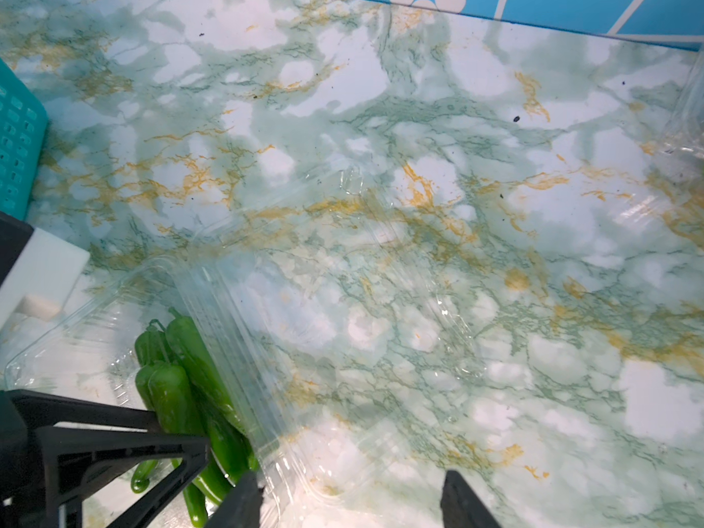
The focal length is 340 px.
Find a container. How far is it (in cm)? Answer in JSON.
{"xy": [303, 284], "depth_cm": 24.7}
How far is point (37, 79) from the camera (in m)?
0.321
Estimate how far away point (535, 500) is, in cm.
20.5
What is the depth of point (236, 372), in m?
0.242
